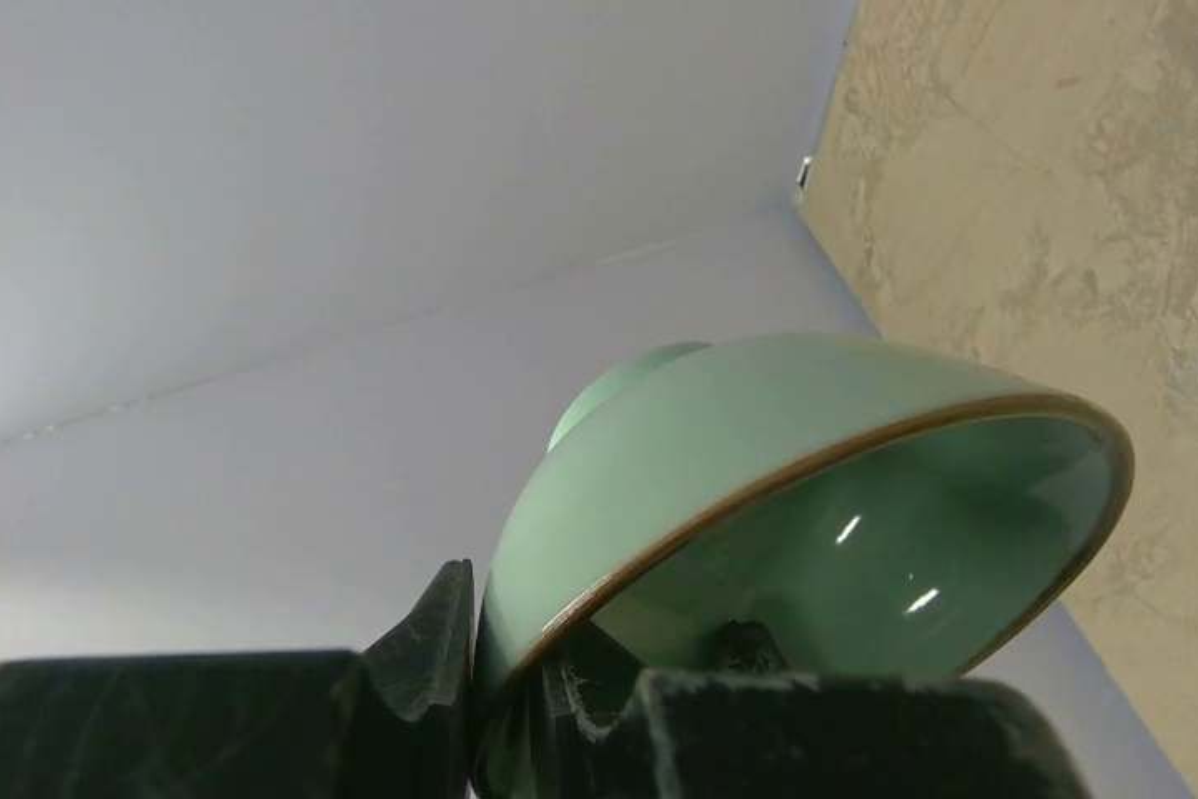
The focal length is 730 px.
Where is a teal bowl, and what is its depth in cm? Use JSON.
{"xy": [842, 490], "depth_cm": 16.0}
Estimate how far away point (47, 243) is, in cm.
55.4
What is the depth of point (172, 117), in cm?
50.0
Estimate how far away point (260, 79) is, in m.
0.495
